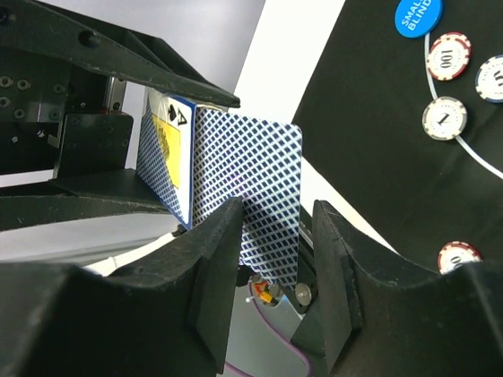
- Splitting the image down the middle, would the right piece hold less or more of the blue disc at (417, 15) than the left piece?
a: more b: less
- a: more
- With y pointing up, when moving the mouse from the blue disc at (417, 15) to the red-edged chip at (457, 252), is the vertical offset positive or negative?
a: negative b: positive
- a: negative
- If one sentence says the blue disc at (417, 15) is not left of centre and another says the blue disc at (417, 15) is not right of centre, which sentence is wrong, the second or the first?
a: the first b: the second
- b: the second
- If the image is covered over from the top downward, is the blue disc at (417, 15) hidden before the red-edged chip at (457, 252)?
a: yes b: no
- a: yes
